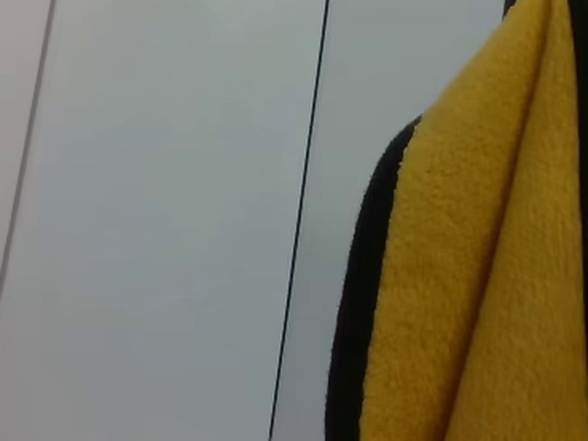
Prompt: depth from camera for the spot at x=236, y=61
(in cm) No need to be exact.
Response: Its depth is about 80 cm.

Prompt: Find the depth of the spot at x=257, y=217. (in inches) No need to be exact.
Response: Its depth is about 33 in.

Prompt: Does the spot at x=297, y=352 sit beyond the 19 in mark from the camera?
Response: Yes.

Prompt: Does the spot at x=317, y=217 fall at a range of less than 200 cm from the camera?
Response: Yes.

